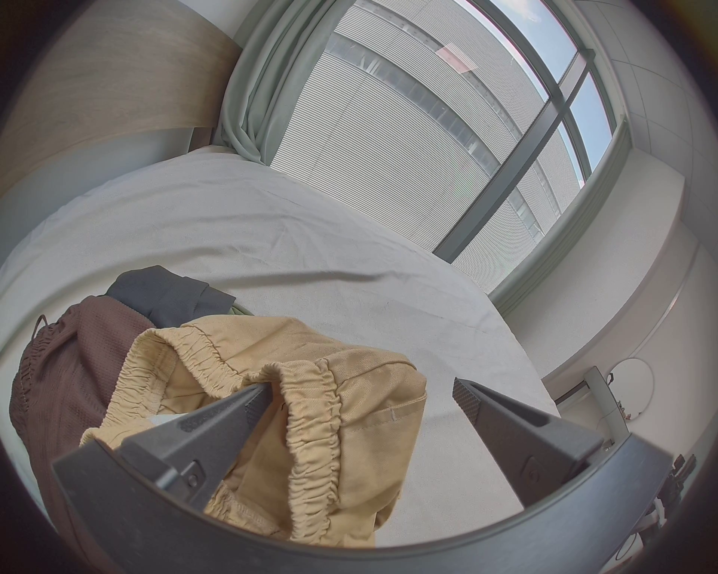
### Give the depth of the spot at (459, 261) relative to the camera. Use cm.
138.0

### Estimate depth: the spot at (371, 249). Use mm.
678

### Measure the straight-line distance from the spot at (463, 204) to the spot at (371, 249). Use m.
1.005

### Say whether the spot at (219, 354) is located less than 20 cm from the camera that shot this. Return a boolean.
true

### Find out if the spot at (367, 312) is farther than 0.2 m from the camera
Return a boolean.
true

